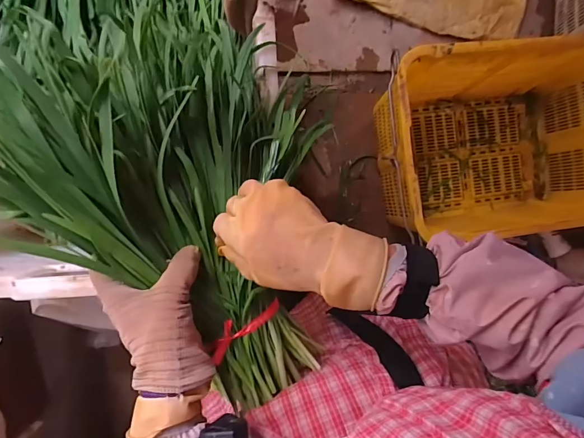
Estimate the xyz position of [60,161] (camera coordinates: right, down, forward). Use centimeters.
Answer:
(-18.2, -4.5, 31.0)

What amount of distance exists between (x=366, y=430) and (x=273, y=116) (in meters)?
0.339

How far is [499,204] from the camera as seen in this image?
124.5 cm

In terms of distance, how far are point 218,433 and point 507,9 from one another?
1.549 metres

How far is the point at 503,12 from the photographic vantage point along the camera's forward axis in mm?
1264

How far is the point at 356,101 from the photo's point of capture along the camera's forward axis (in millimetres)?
1191

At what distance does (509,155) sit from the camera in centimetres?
125.6

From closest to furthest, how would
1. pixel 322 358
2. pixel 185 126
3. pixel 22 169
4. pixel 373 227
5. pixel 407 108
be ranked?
pixel 22 169, pixel 185 126, pixel 322 358, pixel 407 108, pixel 373 227

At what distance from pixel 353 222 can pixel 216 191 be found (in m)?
0.854

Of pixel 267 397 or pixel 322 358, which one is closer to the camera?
pixel 267 397

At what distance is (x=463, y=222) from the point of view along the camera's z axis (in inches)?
49.91

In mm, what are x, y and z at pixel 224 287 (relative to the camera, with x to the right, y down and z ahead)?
(-67, 68, 382)

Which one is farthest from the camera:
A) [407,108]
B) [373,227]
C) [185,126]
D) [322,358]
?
[373,227]

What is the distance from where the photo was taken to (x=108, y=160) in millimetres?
311

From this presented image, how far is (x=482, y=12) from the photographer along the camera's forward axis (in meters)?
1.264

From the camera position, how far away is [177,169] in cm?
36.6

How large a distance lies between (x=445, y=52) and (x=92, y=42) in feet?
2.416

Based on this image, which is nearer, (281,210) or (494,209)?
(281,210)

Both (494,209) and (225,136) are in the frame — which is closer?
(225,136)

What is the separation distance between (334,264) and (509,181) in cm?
120.9

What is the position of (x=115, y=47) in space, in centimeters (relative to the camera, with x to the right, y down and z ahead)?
(-26.3, -25.7, 58.2)

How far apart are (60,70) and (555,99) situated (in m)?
1.384

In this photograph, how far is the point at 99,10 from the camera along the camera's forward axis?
1.901ft
